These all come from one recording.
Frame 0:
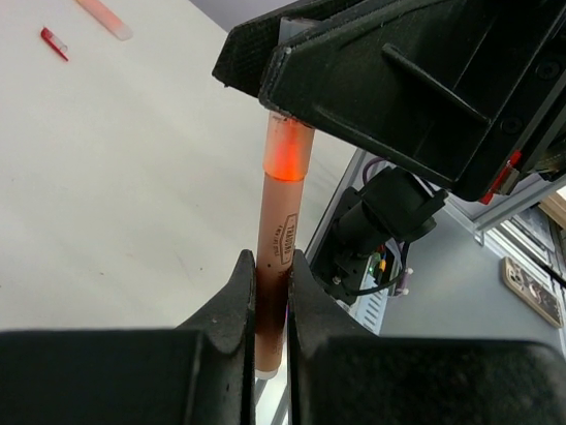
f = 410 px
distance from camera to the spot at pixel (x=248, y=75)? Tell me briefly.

3.7 inches, roughly.

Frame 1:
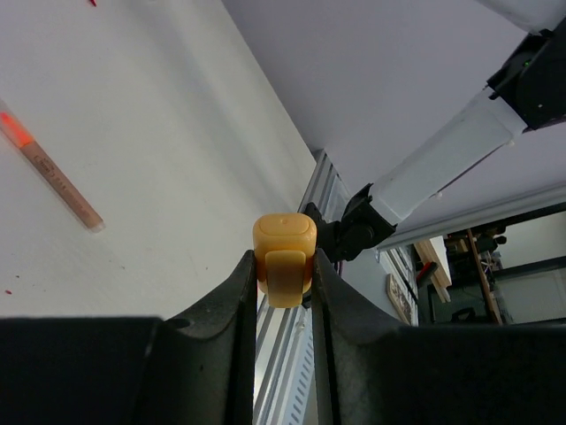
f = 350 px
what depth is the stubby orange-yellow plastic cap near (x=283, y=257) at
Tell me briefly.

Roughly 5.0 inches.

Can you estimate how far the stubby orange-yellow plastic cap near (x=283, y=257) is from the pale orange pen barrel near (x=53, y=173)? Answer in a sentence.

It's about 8.9 inches.

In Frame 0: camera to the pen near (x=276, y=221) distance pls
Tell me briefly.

4.5 inches or so.

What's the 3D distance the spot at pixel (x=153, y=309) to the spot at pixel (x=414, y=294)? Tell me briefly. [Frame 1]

Straight line: 37.1 inches.

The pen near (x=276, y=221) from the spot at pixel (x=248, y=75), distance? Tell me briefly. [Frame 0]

Roughly 1.6 inches.

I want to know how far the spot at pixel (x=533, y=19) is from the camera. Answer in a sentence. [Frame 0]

I'd estimate 4.7 inches.

